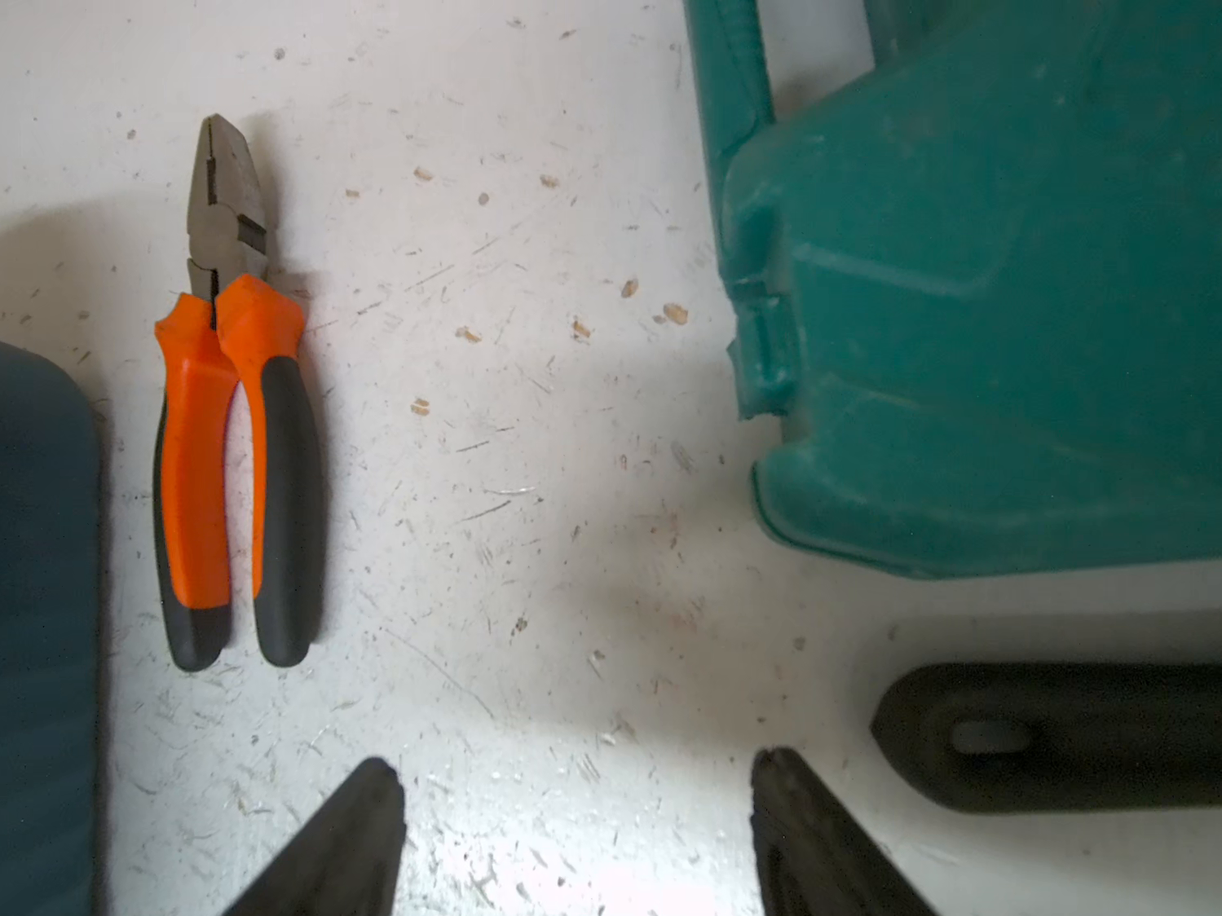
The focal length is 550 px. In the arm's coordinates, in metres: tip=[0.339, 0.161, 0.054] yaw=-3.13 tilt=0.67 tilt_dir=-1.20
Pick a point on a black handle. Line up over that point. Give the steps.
Black handle: at (1128, 736)
Where the gripper would land: (634, 727)
Offset right in the picture ≈ 0.094 m
Offset up in the picture ≈ 0.009 m
Picture right, in the arm's axes = (cos(yaw), sin(yaw)) = (cos(-3.13), sin(-3.13)) = (-1.000, -0.012)
Picture up, in the arm's axes = (-sin(yaw), cos(yaw)) = (0.012, -1.000)
Move = offset right · picture right + offset up · picture up = 0.094 · (-1.000, -0.012) + 0.009 · (0.012, -1.000) = (-0.094, -0.010) m
Target = tip + move = (0.339, 0.161) + (-0.094, -0.010) = (0.245, 0.151) m
Length of the move = √((-0.094)² + (-0.010)²) = 0.095 m
Already lined up (within 0.02 m)? 0.095 ≥ 0.02, so no
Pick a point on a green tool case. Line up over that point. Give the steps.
Green tool case: at (1043, 296)
Where the gripper would land: (634, 727)
Offset right in the picture ≈ 0.068 m
Offset up in the picture ≈ 0.073 m
Picture right, in the arm's axes = (cos(yaw), sin(yaw)) = (cos(-3.13), sin(-3.13)) = (-1.000, -0.012)
Picture up, in the arm's axes = (-sin(yaw), cos(yaw)) = (0.012, -1.000)
Move = offset right · picture right + offset up · picture up = 0.068 · (-1.000, -0.012) + 0.073 · (0.012, -1.000) = (-0.067, -0.074) m
Target = tip + move = (0.339, 0.161) + (-0.067, -0.074) = (0.272, 0.087) m
Length of the move = √((-0.067)² + (-0.074)²) = 0.100 m
Already lined up (within 0.02 m)? 0.100 ≥ 0.02, so no
